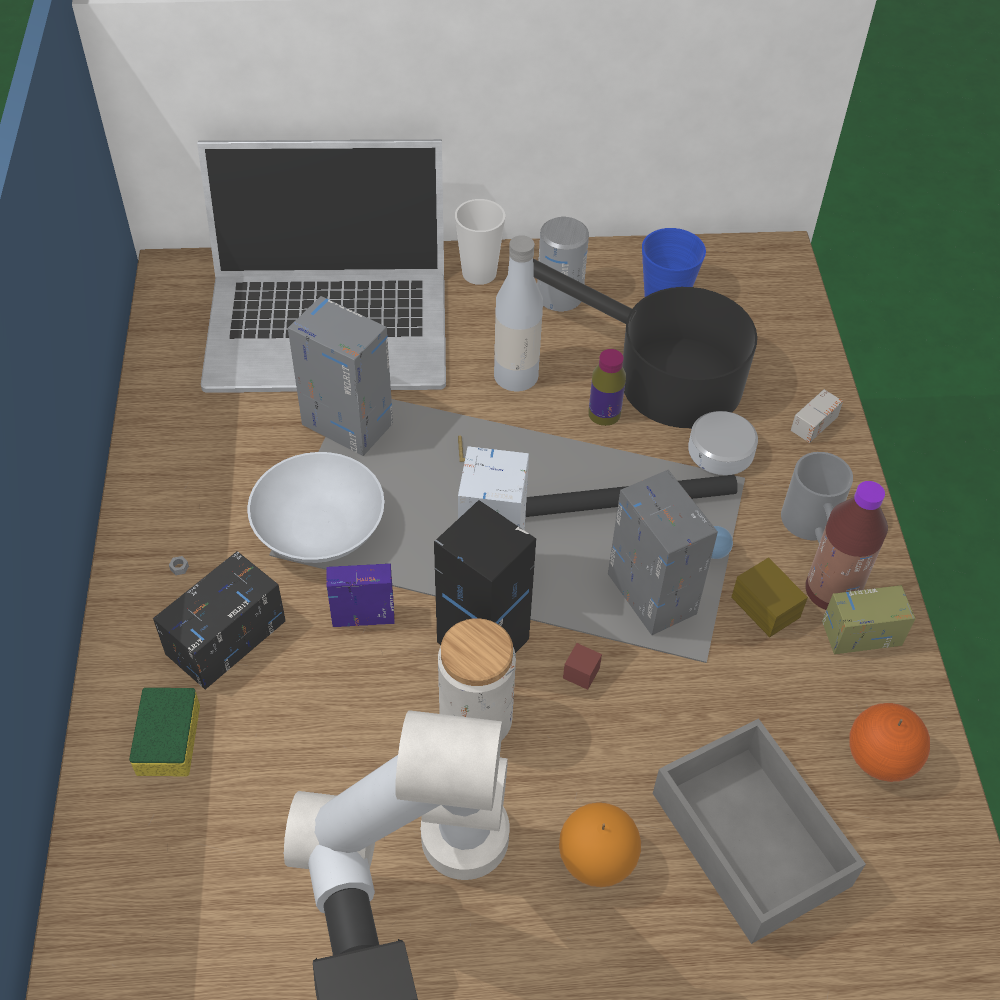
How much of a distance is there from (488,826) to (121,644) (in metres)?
0.51

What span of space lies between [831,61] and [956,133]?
2.13 metres

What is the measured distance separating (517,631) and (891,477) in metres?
1.66

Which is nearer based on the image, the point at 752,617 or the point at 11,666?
the point at 11,666

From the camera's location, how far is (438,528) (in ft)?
5.28

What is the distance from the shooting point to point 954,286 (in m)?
3.27

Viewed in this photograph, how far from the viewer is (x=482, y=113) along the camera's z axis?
1.77 meters

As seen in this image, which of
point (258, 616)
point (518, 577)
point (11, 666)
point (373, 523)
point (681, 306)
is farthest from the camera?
point (681, 306)

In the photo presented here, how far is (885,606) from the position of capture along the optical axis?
148.3cm

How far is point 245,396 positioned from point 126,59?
1.477 ft

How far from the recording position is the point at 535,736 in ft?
4.72

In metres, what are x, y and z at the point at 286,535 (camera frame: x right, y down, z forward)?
(-0.259, 0.043, 1.590)

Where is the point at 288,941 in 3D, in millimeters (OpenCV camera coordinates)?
(-209, 436, 1295)

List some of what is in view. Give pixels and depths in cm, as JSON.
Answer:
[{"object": "bin", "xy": [756, 829], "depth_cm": 137.5}]

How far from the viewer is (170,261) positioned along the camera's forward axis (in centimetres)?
189.7

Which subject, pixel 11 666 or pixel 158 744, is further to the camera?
pixel 158 744

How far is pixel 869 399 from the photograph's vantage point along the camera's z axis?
3.02 m

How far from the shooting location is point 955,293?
10.660ft
